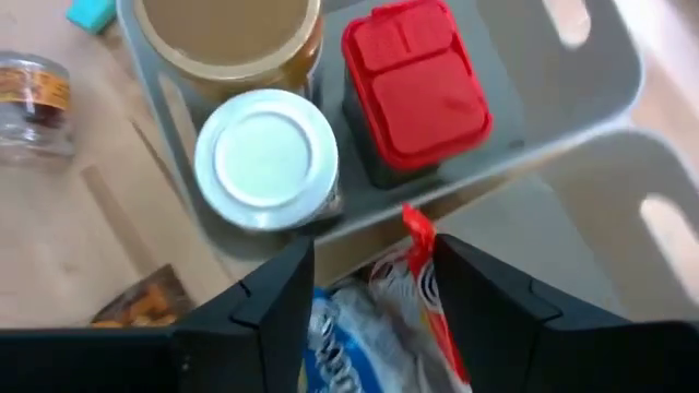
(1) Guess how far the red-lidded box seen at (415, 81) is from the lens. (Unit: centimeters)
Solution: 13.9
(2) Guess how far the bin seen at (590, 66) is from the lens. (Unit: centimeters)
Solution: 16.4
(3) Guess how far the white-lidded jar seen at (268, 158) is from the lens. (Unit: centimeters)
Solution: 10.8
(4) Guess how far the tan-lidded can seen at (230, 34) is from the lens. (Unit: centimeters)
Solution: 10.9
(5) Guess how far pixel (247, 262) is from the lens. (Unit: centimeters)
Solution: 13.5
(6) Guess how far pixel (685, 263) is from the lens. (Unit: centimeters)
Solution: 21.9
